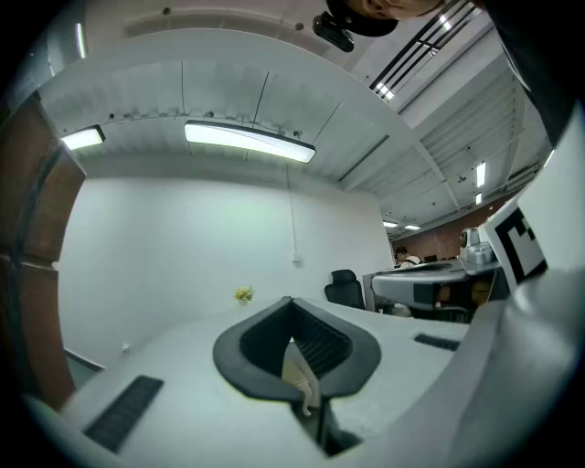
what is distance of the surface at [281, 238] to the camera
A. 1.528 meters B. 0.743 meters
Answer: A.
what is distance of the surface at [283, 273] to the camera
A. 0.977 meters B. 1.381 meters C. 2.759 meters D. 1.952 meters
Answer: B.
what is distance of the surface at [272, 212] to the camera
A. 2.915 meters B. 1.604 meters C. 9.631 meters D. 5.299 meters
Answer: B.
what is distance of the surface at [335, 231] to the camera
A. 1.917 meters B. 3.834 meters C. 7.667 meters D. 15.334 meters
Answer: A.
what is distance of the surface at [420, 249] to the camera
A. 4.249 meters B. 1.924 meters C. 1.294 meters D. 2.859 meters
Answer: A.
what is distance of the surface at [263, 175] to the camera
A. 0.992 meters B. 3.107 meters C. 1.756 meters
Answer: C.
